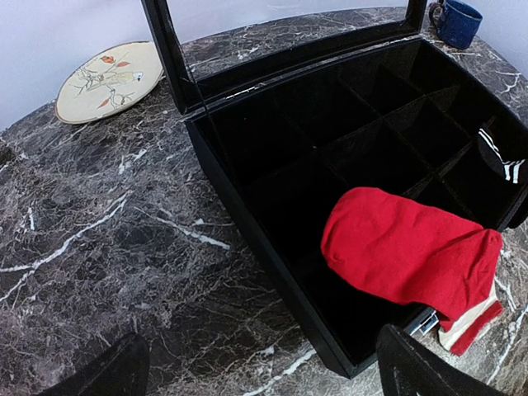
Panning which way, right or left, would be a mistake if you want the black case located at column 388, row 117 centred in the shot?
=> left
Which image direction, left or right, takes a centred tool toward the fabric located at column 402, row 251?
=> right
